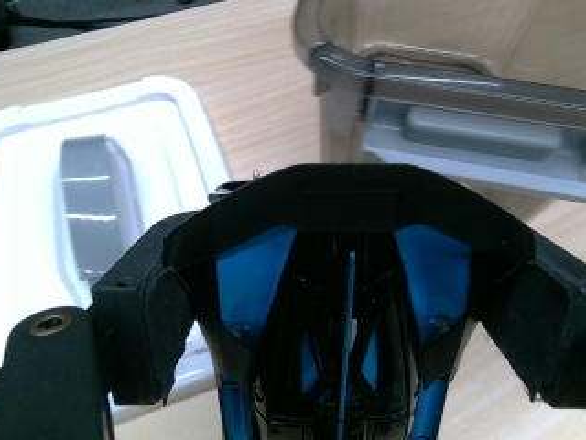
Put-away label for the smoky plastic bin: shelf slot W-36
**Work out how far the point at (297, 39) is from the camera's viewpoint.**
15.7 cm.

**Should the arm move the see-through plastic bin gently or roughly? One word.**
Gently

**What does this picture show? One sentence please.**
A black and blue gripper is seen over a light wood-look table, with a white lidded box or lid on the left and a see-through smoky plastic bin on the right.

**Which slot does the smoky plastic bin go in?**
It goes in shelf slot W-36.

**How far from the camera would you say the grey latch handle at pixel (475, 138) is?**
14.7 cm.

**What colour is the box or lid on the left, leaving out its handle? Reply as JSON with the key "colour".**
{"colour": "white"}

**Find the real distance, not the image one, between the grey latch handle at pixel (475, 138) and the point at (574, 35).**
19.8 cm.

